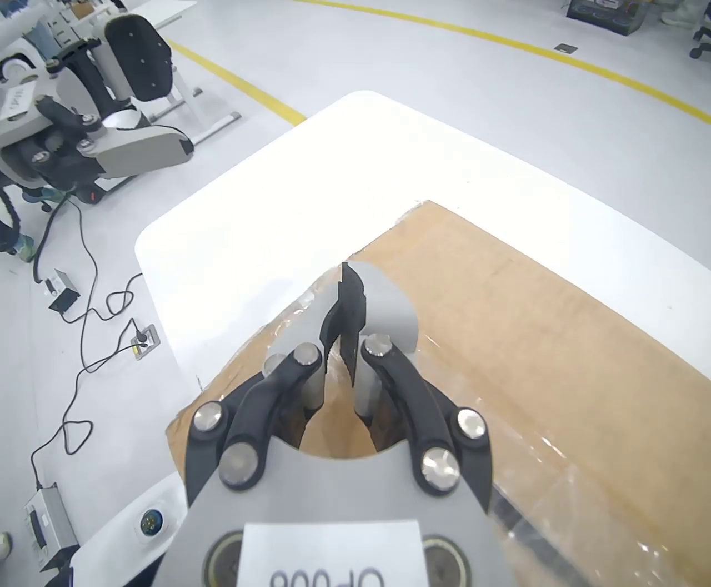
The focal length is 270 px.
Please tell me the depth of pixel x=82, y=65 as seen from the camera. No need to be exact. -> I'd estimate 0.16 m.
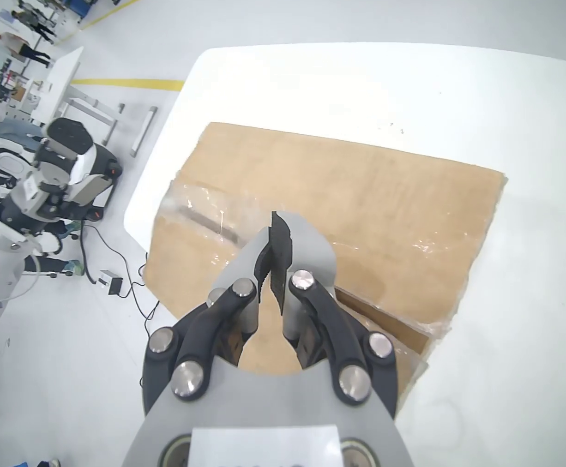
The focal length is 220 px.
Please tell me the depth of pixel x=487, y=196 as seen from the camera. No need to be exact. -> I'd estimate 0.13 m.
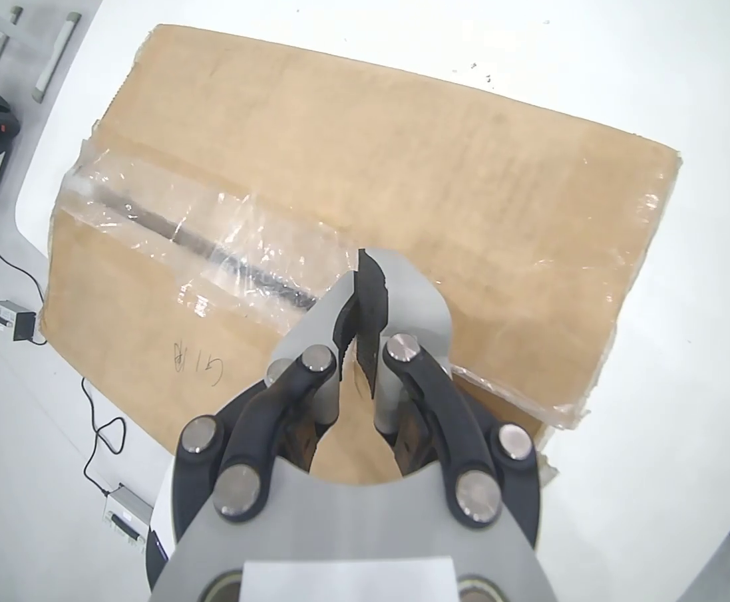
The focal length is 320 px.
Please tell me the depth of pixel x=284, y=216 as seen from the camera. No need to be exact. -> I'd estimate 0.16 m.
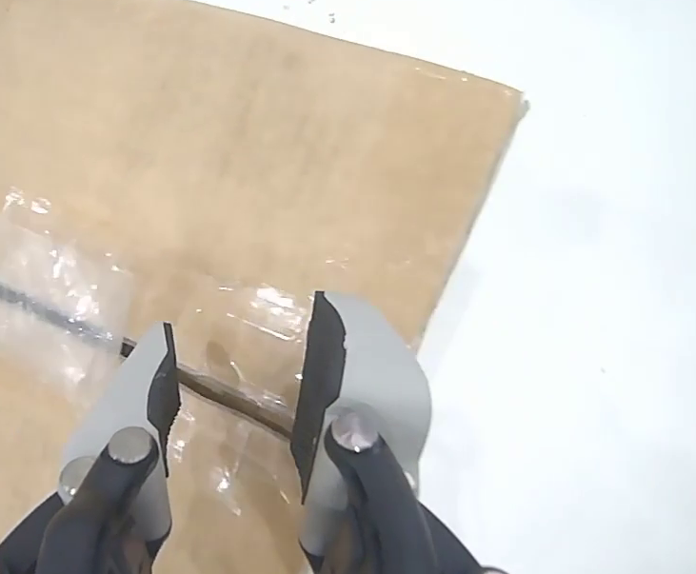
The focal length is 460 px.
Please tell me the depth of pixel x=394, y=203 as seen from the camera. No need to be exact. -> I'd estimate 0.15 m.
